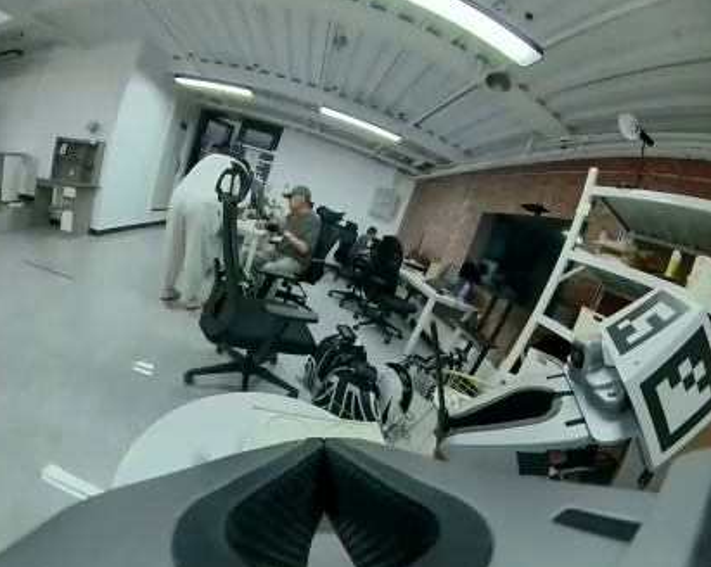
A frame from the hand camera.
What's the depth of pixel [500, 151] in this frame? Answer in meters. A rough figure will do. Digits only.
3.29
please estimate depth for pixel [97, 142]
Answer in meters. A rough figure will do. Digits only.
2.11
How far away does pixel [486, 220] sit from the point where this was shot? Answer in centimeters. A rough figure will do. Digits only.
247
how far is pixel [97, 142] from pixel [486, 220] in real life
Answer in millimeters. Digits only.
4499
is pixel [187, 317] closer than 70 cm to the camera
No
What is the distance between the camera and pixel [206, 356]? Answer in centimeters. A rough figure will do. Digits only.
145
